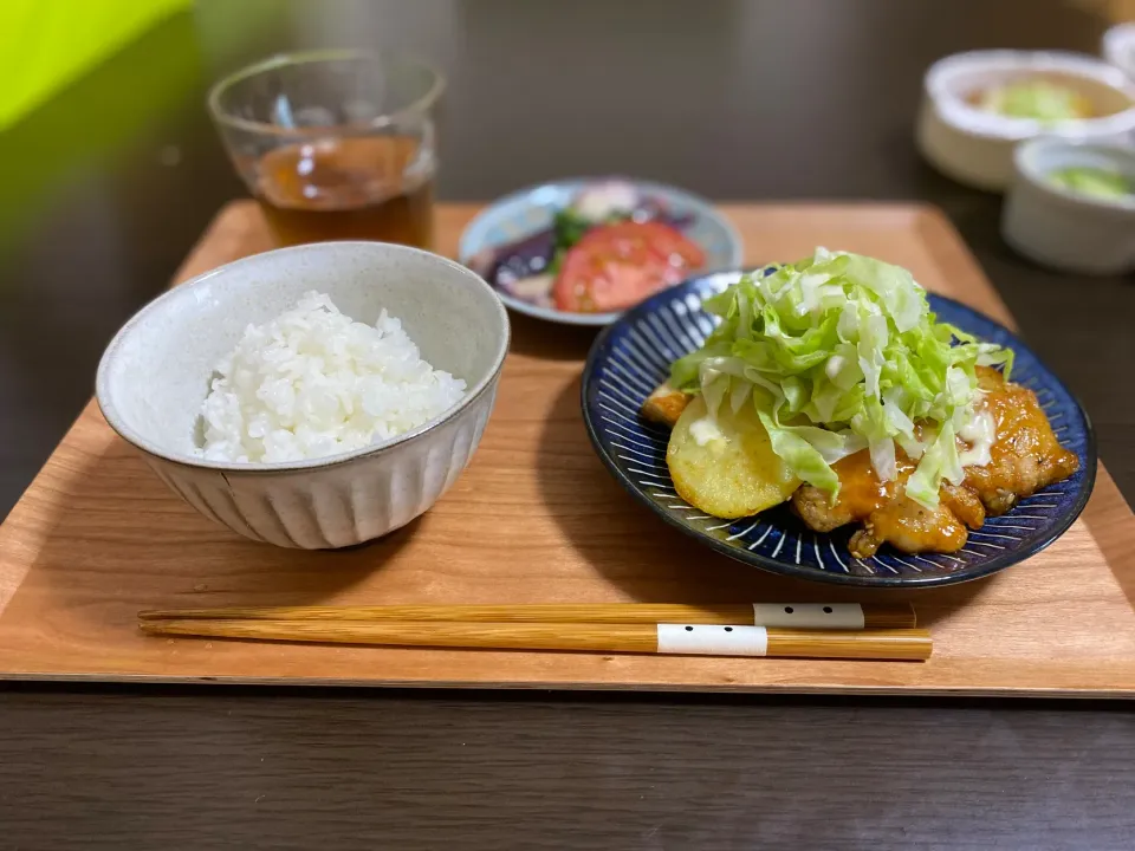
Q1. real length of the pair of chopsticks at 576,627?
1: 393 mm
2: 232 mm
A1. 2

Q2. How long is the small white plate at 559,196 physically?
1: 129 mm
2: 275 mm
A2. 1

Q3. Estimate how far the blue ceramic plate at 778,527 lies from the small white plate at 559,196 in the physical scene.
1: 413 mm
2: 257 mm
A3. 2

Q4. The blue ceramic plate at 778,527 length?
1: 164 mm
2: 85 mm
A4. 1

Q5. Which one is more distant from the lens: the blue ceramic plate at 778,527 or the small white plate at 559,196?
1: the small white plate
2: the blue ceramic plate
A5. 1

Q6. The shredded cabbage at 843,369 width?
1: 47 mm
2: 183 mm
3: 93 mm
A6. 3

